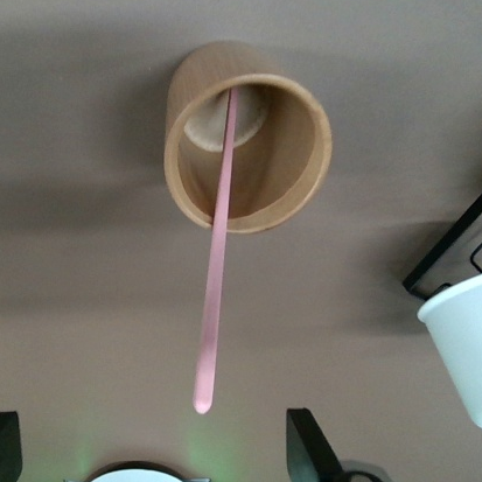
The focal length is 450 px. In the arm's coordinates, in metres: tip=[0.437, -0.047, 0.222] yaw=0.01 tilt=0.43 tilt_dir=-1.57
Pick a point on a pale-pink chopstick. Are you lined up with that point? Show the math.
Pale-pink chopstick: at (211, 312)
Spot straight below the gripper: (169, 178)
Error right in the picture ≈ 0.024 m
Error up in the picture ≈ -0.001 m
Picture right, in the arm's axes = (cos(yaw), sin(yaw)) = (cos(0.01), sin(0.01)) = (1.000, 0.010)
Picture up, in the arm's axes = (-sin(yaw), cos(yaw)) = (-0.010, 1.000)
Move = error right · picture right + error up · picture up = 0.024 · (1.000, 0.010) + (-0.001) · (-0.010, 1.000) = (0.024, -0.001) m
Target = tip + move = (0.437, -0.047) + (0.024, -0.001) = (0.461, -0.048) m
Distance to move = √(0.024² + (-0.001)²) = 0.024 m
Lined up (within 0.02 m)? 0.024 ≥ 0.02, so no
